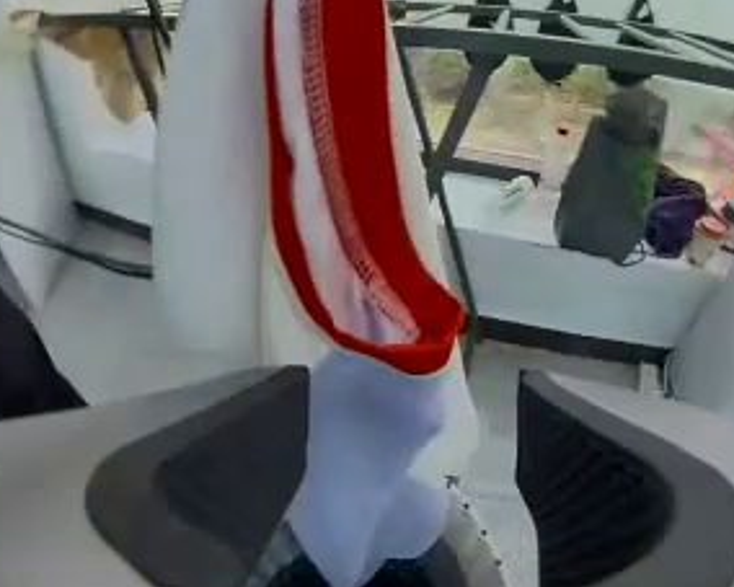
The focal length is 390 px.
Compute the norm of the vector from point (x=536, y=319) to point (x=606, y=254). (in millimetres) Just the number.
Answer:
289
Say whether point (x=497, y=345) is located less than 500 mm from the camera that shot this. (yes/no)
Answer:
no
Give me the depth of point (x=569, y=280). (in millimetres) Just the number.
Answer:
954
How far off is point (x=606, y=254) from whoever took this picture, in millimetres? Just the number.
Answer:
870
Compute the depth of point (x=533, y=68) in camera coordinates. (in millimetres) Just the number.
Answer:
913
